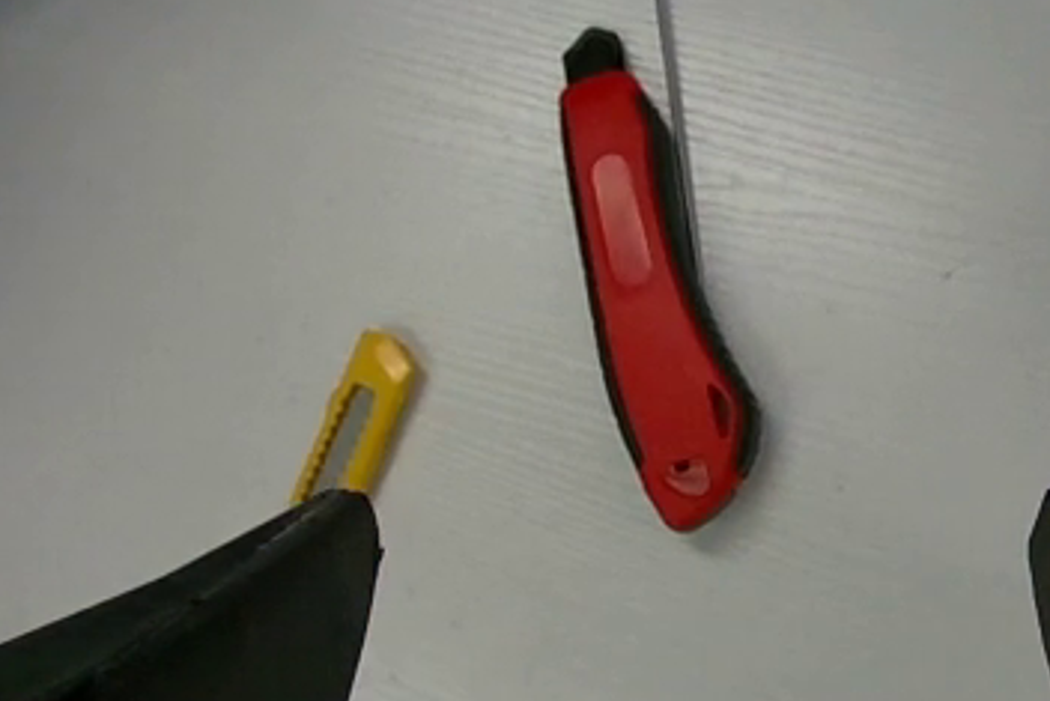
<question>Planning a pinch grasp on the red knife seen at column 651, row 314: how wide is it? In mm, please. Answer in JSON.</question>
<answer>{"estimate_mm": 32}</answer>
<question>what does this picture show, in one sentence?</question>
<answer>it shows a red and black utility knife and a smaller yellow one on a pale surface, seen from above.</answer>
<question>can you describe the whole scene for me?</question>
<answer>two utility knives are lying on a pale, lightly grained surface. the bigger one is red and black, and the smaller yellow one to its left is partly hidden. a thin dark line runs down from the top edge beside the bigger one.</answer>
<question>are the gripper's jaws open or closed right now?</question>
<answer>open, spread apart</answer>
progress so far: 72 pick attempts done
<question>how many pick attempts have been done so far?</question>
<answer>72 pick attempts</answer>
